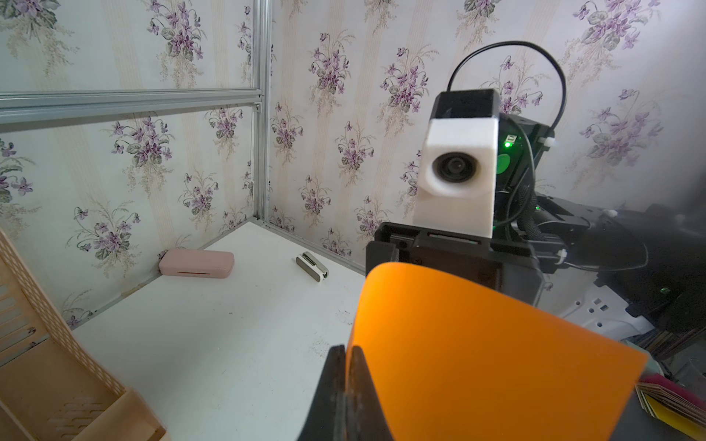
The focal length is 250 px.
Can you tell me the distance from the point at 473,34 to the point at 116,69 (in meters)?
0.709

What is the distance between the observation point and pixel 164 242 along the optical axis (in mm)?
641

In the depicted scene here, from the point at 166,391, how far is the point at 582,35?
97.7 centimetres

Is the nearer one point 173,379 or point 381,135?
point 173,379

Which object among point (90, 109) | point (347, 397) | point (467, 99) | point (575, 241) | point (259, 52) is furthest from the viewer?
point (259, 52)

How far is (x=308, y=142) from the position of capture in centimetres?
78.2

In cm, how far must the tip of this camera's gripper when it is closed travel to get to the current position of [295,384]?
46.7

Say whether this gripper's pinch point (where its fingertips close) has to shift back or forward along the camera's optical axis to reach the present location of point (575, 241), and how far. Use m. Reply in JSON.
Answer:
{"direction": "forward", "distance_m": 0.136}

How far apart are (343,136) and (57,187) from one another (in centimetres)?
60.4

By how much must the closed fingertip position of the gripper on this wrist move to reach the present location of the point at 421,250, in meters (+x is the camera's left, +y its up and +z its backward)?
(-0.046, 0.031, -0.061)

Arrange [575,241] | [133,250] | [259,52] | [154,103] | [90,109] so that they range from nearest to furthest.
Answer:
[575,241] < [90,109] < [154,103] < [133,250] < [259,52]

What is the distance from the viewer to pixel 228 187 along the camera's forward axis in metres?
0.783

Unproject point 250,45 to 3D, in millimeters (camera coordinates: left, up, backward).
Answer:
(272, 446, -684)

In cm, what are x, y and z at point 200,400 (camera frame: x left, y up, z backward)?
(25.5, -29.6, -42.6)

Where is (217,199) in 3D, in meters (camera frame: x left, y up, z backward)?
(0.401, 0.052, -0.759)

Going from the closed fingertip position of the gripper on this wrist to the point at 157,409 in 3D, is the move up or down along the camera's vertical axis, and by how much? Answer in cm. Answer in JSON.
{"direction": "down", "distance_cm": 24.5}

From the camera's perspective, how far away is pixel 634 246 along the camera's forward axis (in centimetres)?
23.5

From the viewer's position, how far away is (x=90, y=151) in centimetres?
45.2

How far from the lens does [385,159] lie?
71.0cm

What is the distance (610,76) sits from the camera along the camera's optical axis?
0.476 m

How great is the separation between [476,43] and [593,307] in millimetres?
516

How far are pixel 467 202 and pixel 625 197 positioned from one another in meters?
0.657

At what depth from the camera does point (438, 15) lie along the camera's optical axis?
1.801 feet

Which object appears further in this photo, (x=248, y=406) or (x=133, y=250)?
(x=133, y=250)

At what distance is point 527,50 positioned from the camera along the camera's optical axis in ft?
1.680

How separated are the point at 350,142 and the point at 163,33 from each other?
467 mm

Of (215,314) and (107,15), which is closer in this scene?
(107,15)
